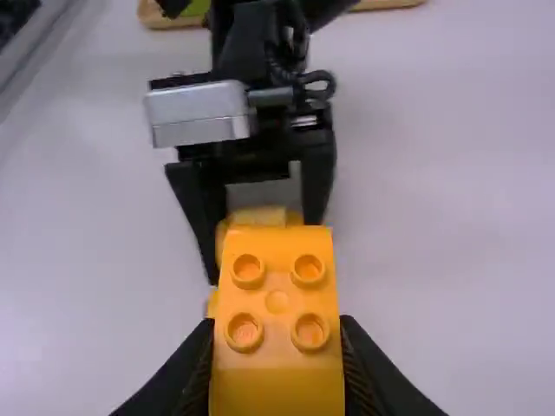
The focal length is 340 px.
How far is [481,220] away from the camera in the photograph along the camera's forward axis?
9.51 inches

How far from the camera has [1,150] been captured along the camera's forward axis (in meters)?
0.324

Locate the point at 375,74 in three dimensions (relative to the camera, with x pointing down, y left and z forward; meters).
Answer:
(-0.142, -0.099, 0.348)

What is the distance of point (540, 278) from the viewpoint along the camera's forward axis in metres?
0.214

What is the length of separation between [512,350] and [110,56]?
1.571 ft

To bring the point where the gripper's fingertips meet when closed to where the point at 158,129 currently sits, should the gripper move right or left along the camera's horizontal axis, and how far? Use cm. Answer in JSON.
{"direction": "left", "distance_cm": 5.1}

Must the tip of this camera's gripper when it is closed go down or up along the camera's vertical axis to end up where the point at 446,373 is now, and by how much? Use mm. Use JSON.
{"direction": "down", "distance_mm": 56}

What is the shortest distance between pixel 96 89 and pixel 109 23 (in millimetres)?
149

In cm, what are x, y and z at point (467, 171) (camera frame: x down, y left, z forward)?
(-3.2, -15.0, 26.8)

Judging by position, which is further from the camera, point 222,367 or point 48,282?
point 48,282

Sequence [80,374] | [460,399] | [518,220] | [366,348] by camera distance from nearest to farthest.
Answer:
[366,348] < [460,399] < [80,374] < [518,220]

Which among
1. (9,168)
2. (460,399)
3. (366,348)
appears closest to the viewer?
(366,348)

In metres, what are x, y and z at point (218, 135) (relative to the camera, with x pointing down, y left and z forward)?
(-0.031, 0.024, 0.139)

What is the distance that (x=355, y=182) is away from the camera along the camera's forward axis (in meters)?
0.269

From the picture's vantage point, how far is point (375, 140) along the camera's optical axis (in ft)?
0.964

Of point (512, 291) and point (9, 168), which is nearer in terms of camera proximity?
point (512, 291)

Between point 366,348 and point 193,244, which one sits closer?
point 366,348

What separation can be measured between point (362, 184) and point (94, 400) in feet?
0.749

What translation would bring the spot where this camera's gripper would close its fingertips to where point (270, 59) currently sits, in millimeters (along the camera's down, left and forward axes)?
(-97, 4, 43)

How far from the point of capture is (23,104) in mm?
363

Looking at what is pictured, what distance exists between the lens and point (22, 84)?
14.74 inches

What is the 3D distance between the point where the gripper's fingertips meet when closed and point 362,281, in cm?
13.9

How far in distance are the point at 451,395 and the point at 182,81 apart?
207 millimetres

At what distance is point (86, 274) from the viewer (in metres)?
0.241

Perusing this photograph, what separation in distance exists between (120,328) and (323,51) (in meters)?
0.336

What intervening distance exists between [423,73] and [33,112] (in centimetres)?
40.7

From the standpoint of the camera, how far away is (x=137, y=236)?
256mm
